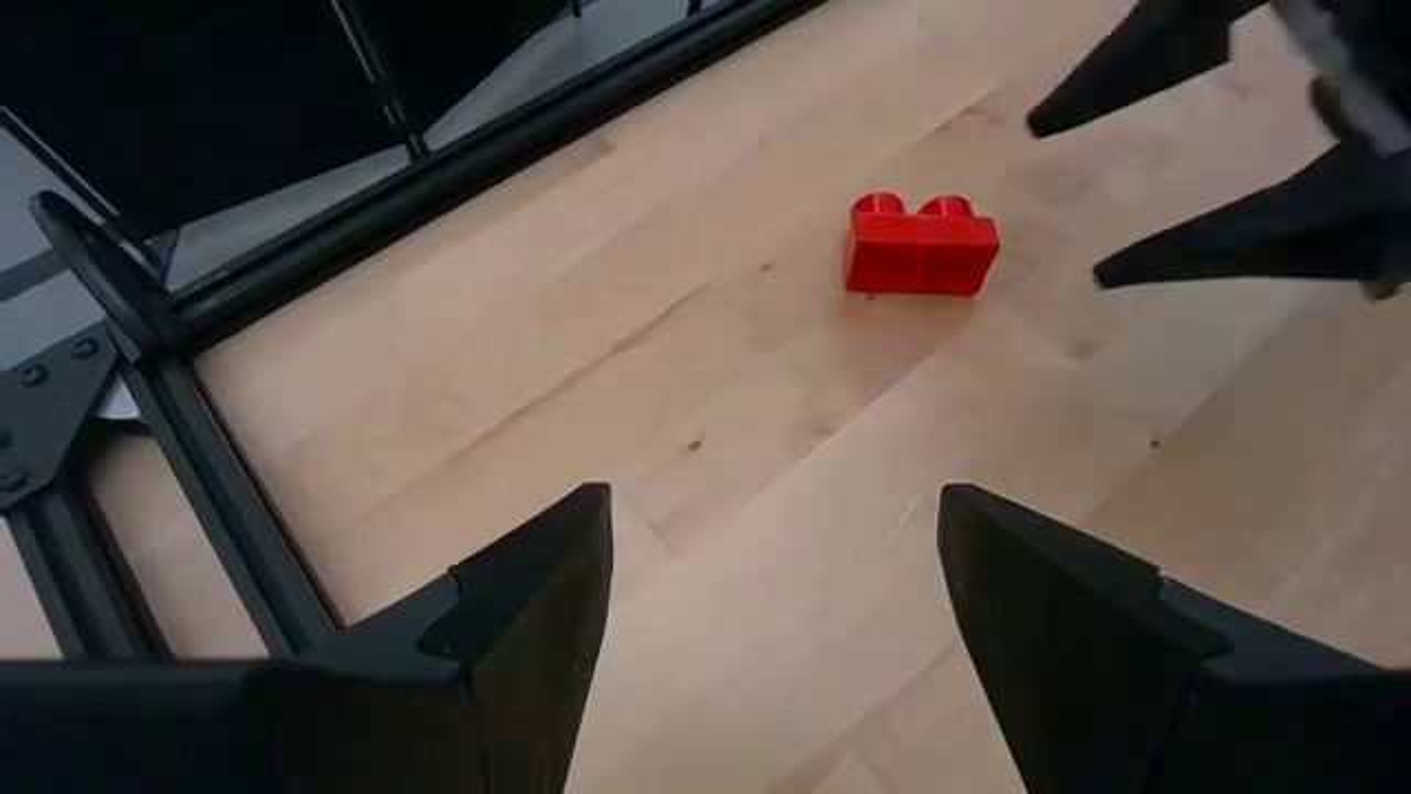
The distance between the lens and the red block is 315 millimeters.
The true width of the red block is 41 millimeters.
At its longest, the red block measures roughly 67 millimeters.
